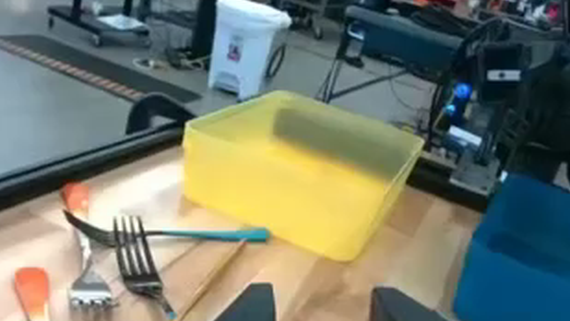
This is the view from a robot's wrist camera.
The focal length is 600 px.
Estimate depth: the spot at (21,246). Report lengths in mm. Roughly 402 mm.
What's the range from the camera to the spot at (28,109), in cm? Roughly 304.6 cm.
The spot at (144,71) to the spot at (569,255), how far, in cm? Roughly 395.2 cm.
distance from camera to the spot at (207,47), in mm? Roughly 4883 mm.
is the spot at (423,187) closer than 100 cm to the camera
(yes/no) Yes.
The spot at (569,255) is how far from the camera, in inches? Roughly 25.3 in.
